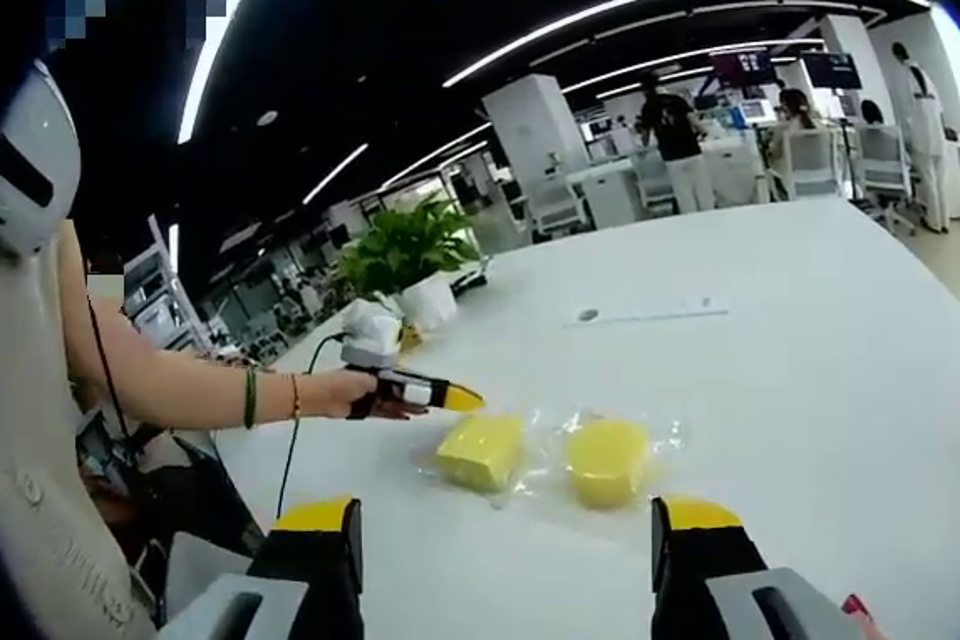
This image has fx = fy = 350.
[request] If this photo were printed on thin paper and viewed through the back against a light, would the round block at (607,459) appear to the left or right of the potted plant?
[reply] Left.
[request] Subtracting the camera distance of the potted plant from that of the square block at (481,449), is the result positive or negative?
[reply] Negative.
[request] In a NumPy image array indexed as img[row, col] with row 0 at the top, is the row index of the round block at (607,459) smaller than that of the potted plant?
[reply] No.
